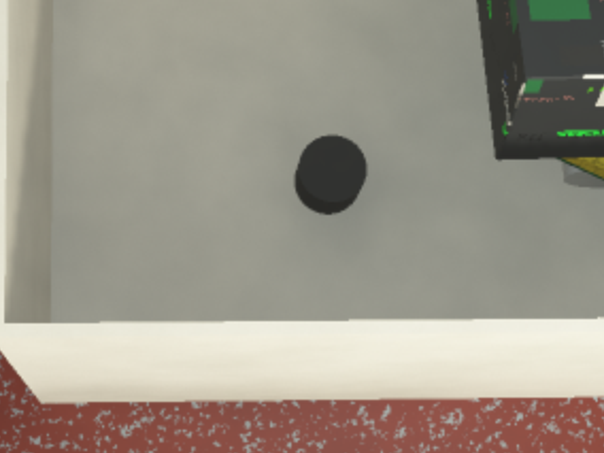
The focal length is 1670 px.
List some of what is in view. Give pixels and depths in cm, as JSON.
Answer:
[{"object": "cap", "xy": [330, 175], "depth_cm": 76.7}]

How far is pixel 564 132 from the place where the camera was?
25.48 inches

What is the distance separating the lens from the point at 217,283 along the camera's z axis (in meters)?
0.781

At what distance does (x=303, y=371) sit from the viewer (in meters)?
0.662

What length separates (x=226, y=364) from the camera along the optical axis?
0.637 metres

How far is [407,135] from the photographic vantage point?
0.802 metres

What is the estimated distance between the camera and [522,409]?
0.783m
